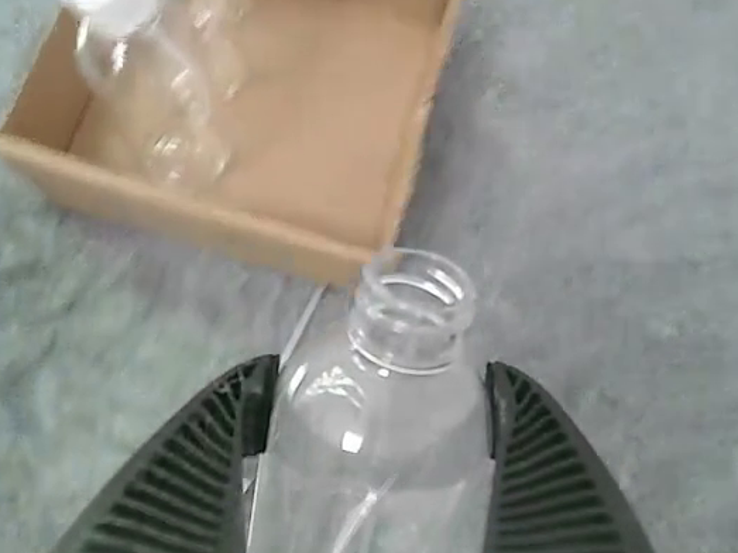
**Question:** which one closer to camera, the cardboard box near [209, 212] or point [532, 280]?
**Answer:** Should be the cardboard box near [209, 212].

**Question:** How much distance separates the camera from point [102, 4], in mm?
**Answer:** It's 188 mm away.

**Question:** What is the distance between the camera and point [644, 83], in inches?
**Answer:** About 14 in from the camera.

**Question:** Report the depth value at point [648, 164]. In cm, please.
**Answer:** Depth: 34 cm.

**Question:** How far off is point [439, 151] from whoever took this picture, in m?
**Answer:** 0.34 m or so.

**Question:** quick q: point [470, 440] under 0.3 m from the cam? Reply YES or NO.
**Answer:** YES.

